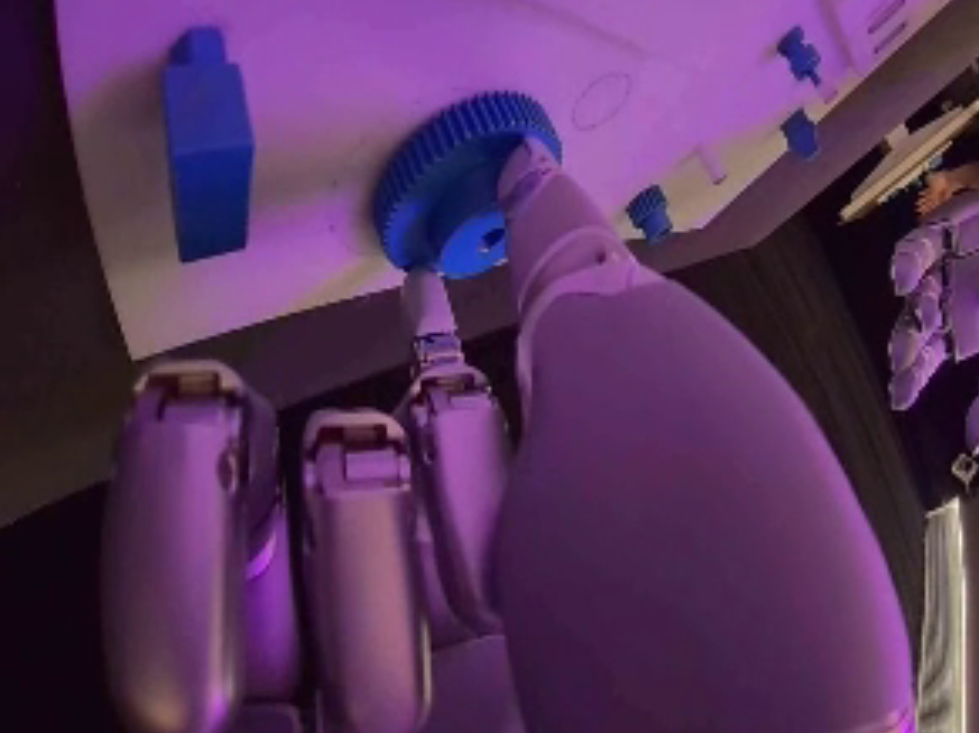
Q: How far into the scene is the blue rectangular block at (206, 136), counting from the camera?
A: Depth: 50mm.
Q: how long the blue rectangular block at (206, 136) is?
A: 31mm or so.
